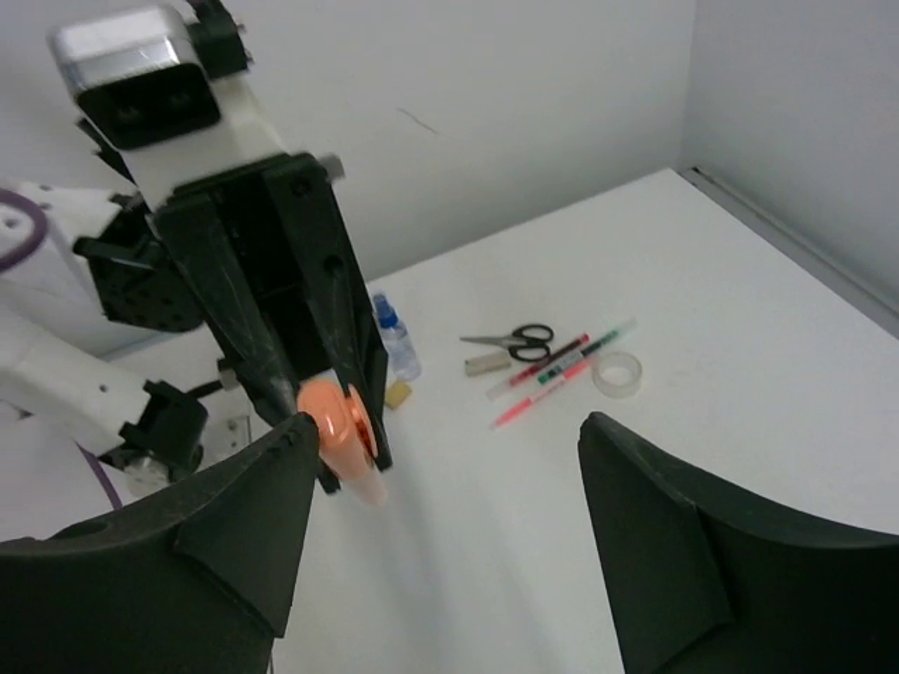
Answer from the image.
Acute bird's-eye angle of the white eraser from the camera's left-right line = 7°
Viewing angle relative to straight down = 44°
